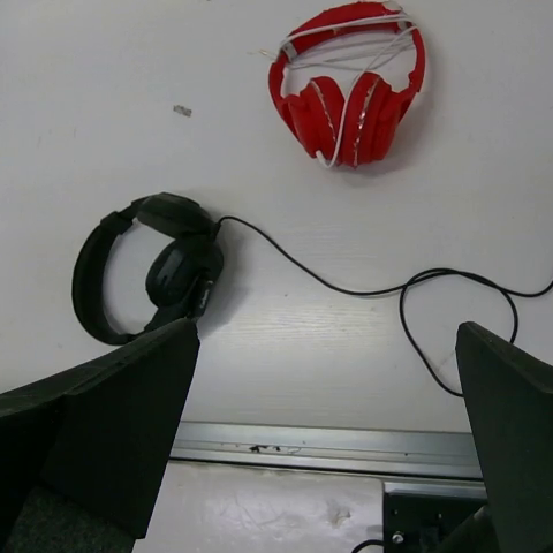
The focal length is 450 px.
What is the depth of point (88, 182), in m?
0.60
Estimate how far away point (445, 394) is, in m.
0.43
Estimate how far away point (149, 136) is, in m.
0.59
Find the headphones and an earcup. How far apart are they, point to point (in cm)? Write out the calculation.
Headphones: at (184, 273), depth ≈ 46.3 cm
Earcup: at (317, 106), depth ≈ 44.1 cm
Gap across the image ≈ 21.3 cm
Depth gap = 46.3 − 44.1 = 2.2 cm
Total distance = √(gap across the image² + depth gap²) = √(21.3² + 2.2²) = 21.4 cm
